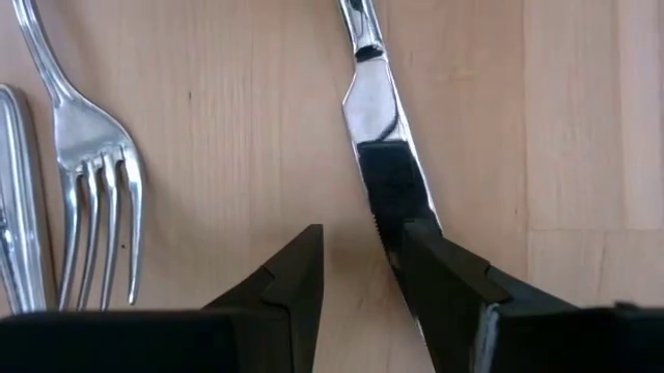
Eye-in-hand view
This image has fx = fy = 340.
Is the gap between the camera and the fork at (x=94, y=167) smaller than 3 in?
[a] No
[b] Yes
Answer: [a] No
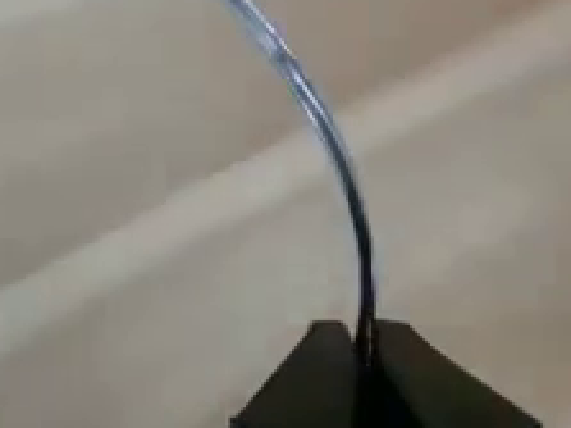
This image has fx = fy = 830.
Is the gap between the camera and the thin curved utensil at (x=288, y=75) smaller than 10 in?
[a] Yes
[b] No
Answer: [a] Yes
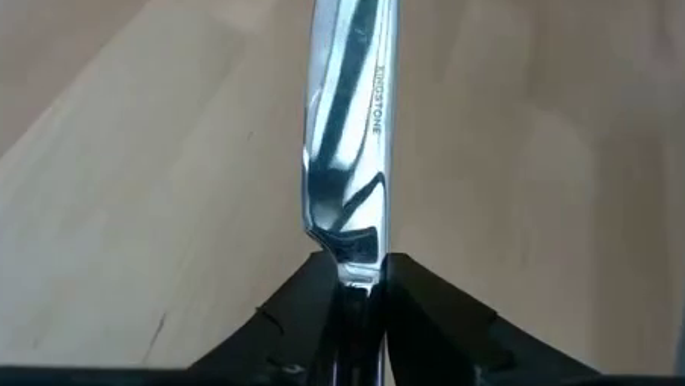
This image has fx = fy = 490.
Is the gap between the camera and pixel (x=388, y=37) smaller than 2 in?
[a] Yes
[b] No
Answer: [b] No
